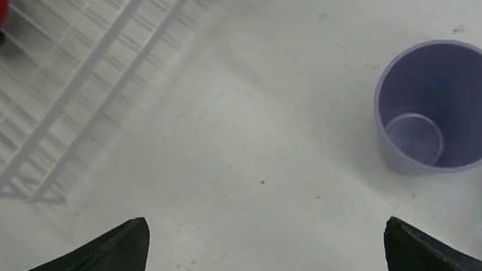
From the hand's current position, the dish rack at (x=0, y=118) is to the left.
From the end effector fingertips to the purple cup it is 25.1 cm.
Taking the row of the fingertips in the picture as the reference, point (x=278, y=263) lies below it.
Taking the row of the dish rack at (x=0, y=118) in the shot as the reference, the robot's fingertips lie below it.
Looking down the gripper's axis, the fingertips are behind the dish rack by 25.5 cm.
